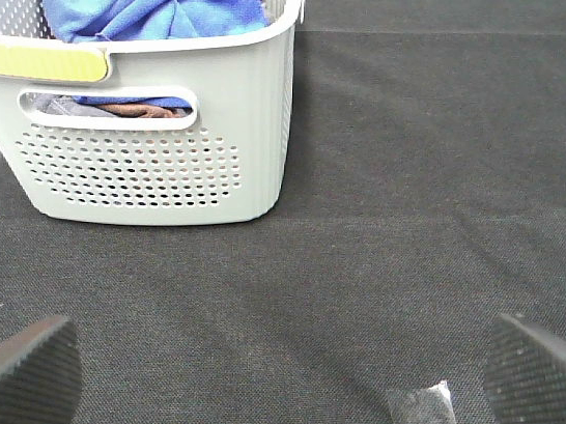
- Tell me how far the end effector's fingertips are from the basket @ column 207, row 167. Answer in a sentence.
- The straight-line distance between the gripper tips and the basket is 301 mm.
